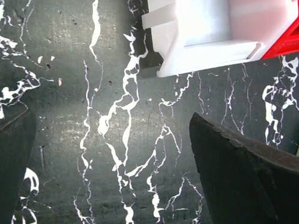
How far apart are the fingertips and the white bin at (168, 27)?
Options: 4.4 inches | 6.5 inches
4.4 inches

